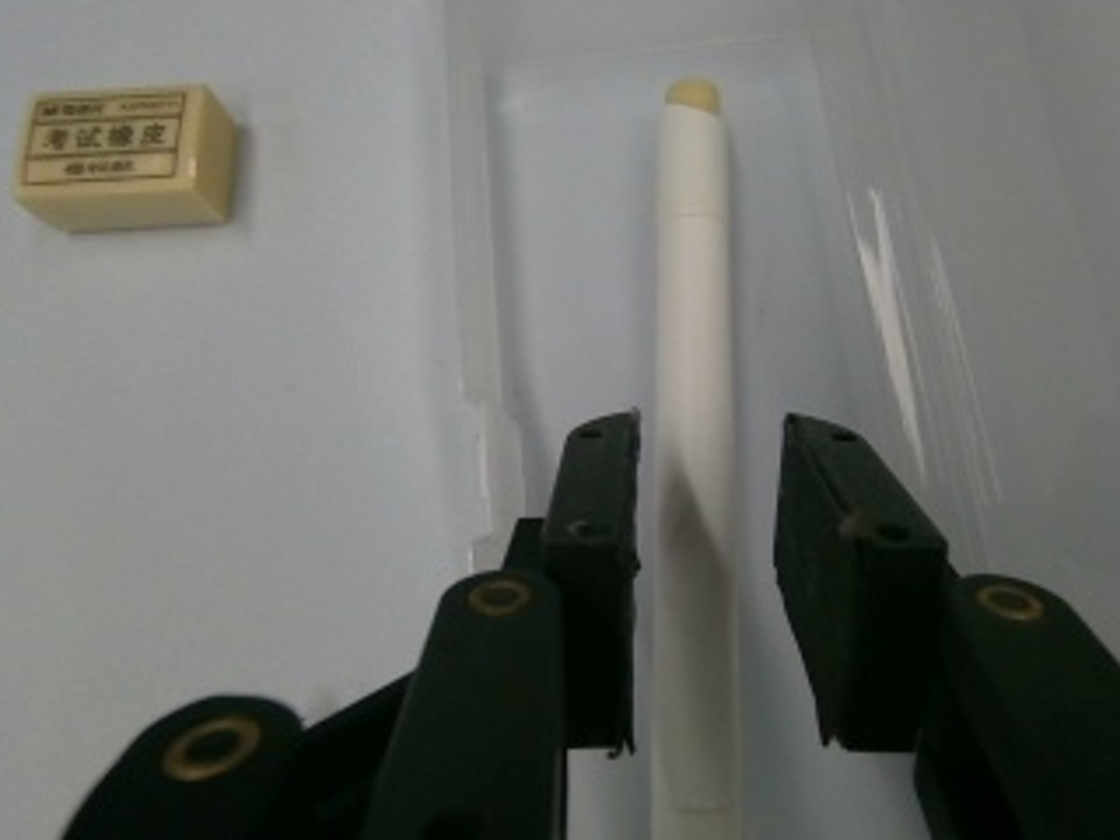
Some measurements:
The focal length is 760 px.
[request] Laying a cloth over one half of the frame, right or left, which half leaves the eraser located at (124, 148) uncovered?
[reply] right
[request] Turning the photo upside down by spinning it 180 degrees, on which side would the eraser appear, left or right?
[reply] right
